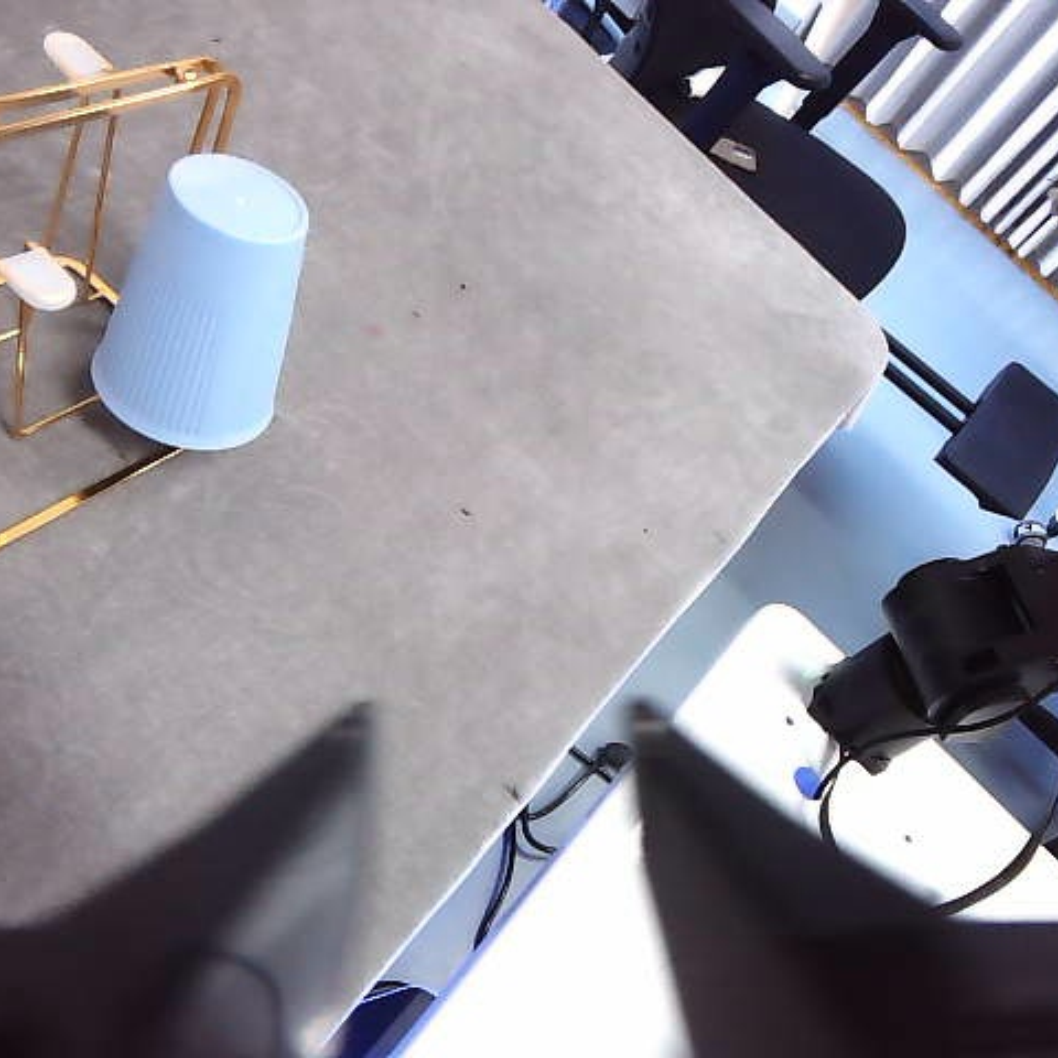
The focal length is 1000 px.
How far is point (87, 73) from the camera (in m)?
0.408
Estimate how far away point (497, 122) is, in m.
0.802
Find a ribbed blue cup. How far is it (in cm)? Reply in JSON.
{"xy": [186, 364], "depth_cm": 42.8}
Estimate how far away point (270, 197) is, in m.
0.413
